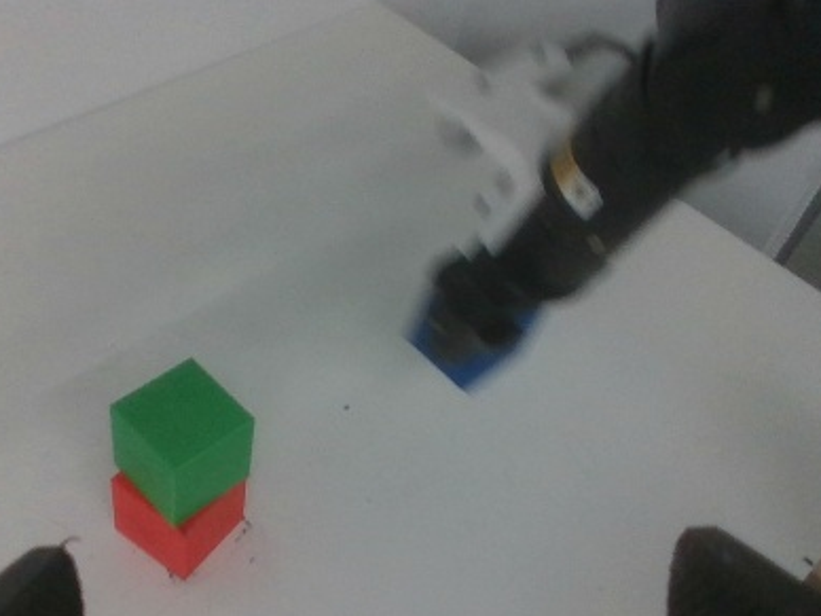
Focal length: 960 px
### is the green cube near (183, 426) over 3 cm wide
Answer in JSON.
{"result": true}

### distance camera the green cube near (183, 426)
In cm, please. Answer in JSON.
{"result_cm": 44.5}

